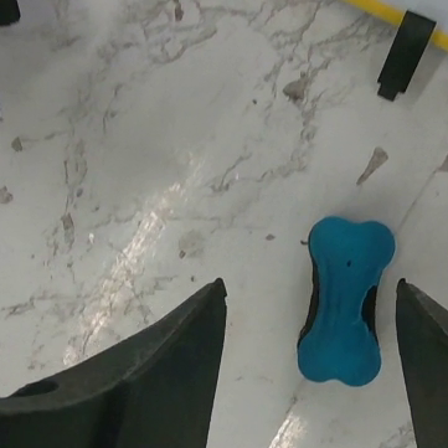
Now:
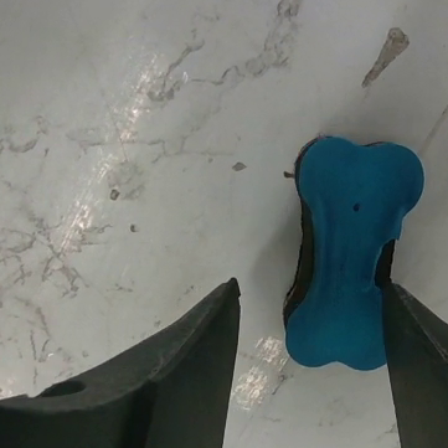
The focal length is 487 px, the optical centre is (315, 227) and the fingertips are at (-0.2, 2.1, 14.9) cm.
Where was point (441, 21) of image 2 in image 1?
[409, 144]
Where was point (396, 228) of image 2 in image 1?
[376, 278]
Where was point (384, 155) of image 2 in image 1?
[368, 229]
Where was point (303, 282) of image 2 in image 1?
[311, 319]
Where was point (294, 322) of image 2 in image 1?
[303, 347]
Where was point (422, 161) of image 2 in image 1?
[396, 235]
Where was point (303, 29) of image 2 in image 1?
[317, 147]
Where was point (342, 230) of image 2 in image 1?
[338, 280]
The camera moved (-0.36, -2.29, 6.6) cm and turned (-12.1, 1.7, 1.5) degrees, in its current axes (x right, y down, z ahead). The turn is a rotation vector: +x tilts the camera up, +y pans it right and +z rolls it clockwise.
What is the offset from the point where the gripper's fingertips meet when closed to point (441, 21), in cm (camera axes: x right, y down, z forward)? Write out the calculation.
Match in image 1: (409, 144)
Lens distortion: small
Corrected for the turn = (409, 144) rotated by (12.1, -1.7, -1.5) degrees = (396, 31)
Shift in x = 396 - 441 = -45 px
Pixels from centre = 396 - 315 = 81 px
Depth = (focal length × move right - pixels from centre × move ahead) / shift = (487 × (-0.36) - 81 × 6.6) / (-45) = (-175.32 - 534.6) / (-45) = -709.92 / (-45) = 15.8 cm
Right of the camera = (x - centre x) × depth / focal length = (441 - 315) × 15.8 / 487 = 4.1 cm
Down from the camera = (y - centre y) × depth / focal length = (21 - 227) × 15.8 / 487 = -6.7 cm
From the fingertips = (right, down, depth) - fingertips = (4.1, -6.7, 15.8) - (-0.2, 2.1, 14.9) = (4.3, -8.8, 0.9) cm
Between the fingers? no
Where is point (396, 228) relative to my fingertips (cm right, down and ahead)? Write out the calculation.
Match in image 1: (376, 278)
Lens distortion: small
Corrected for the turn = (376, 278) rotated by (12.1, -1.7, -1.5) degrees = (361, 173)
Shift in y = 173 - 228 = -55 px
Pixels from centre = 173 - 227 = -54 px
Depth = (focal length × move down - pixels from centre × move ahead) / shift = (487 × (-2.29) - (-54) × 6.6) / (-55) = (-1115.23 - (-356.4)) / (-55) = -758.83 / (-55) = 13.8 cm
Right of the camera = (x - centre x) × depth / focal length = (396 - 315) × 13.8 / 487 = 2.3 cm
Down from the camera = (y - centre y) × depth / focal length = (228 - 227) × 13.8 / 487 = 0.0 cm
From the fingertips = (right, down, depth) - fingertips = (2.3, 0.0, 13.8) - (-0.2, 2.1, 14.9) = (2.5, -2.1, -1.1) cm
Between the fingers? no
